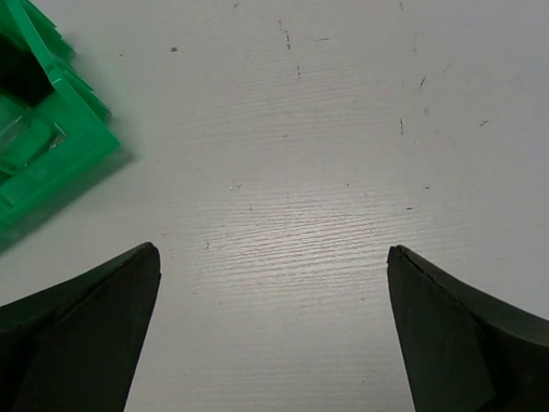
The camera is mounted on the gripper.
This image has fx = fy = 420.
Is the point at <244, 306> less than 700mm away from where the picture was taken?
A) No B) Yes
B) Yes
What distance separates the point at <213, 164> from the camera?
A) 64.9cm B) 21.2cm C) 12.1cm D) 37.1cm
D) 37.1cm
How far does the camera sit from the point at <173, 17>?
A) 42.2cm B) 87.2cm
A) 42.2cm
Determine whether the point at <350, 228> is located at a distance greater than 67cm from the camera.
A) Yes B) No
B) No
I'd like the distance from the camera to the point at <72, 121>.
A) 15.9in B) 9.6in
A) 15.9in
